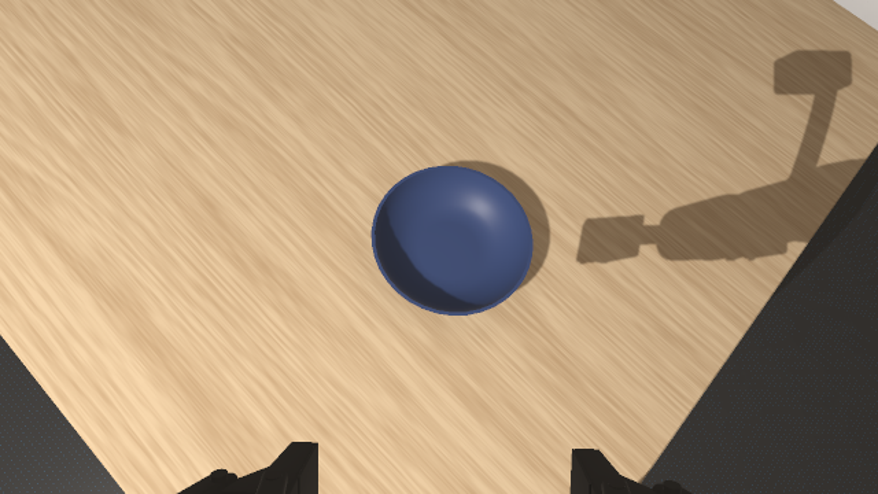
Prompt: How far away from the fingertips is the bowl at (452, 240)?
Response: 13.1 inches

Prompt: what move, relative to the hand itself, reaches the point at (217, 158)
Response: 8.8 inches left; 5.1 inches up; 13.4 inches forward

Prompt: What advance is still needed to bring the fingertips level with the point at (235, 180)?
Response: 13.1 inches

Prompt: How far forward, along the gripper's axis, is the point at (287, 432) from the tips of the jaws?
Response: 9.3 inches

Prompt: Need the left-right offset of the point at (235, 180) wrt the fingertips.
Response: 8.0 inches left

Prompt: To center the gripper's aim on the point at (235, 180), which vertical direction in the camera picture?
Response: up

